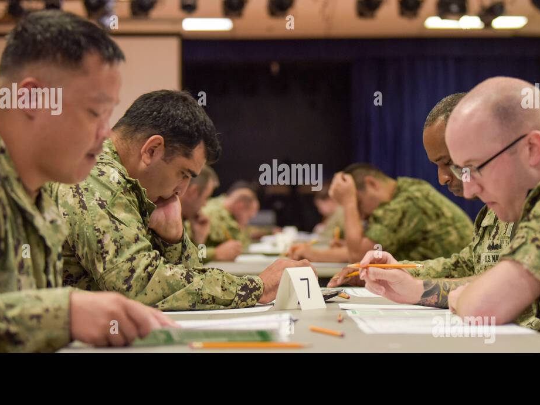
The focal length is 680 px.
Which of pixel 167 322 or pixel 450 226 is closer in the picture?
pixel 167 322

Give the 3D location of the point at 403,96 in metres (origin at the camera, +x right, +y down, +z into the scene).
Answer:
(1.72, -1.37, 8.72)

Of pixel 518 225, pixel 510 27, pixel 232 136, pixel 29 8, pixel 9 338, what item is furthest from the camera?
pixel 232 136

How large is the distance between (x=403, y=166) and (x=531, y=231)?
24.3ft

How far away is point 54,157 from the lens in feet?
4.31

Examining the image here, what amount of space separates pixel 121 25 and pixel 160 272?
6620 mm

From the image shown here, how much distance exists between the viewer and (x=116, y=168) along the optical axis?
1996 mm

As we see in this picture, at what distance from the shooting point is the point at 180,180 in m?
2.15

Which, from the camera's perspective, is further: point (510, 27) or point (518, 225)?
point (510, 27)

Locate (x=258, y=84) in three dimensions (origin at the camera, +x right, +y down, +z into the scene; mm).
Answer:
(-162, -1636, 9463)

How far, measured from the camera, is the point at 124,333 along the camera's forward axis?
119cm

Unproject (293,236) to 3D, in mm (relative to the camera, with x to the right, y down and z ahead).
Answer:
(223, 323, 6465)

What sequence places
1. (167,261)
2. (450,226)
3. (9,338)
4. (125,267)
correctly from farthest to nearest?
(450,226), (167,261), (125,267), (9,338)

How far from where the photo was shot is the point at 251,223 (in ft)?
25.2

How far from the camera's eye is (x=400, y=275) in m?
1.83

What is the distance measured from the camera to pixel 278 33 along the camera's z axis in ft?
27.5

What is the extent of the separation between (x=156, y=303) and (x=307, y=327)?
517mm

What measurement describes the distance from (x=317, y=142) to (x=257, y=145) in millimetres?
838

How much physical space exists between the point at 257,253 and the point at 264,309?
3152mm

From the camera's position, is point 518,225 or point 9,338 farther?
point 518,225

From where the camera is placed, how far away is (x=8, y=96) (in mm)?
1276

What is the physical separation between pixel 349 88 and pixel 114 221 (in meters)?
7.94

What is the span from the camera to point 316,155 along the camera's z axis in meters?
9.41
